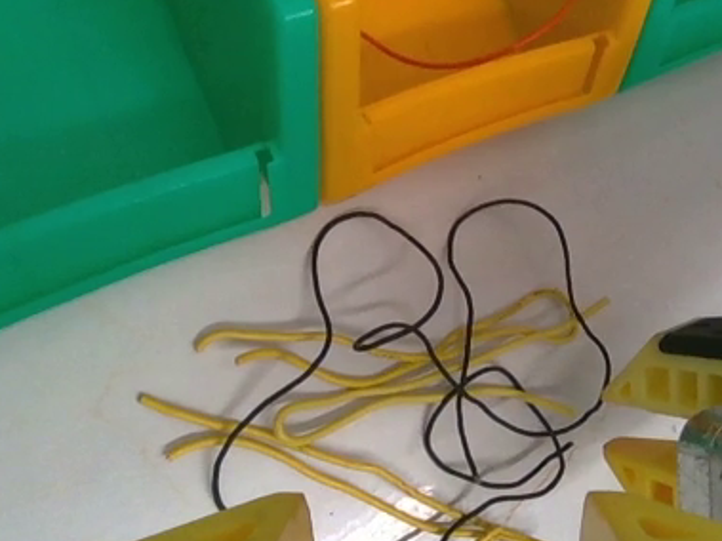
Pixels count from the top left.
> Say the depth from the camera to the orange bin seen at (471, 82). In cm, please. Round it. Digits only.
22
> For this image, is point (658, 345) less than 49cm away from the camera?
Yes.
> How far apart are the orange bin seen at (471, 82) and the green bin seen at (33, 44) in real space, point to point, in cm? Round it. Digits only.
12
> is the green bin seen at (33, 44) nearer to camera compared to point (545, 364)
Yes.
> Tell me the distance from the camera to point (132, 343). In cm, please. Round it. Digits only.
22
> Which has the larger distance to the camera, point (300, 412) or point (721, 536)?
point (300, 412)
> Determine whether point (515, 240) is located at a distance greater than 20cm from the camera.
Yes.
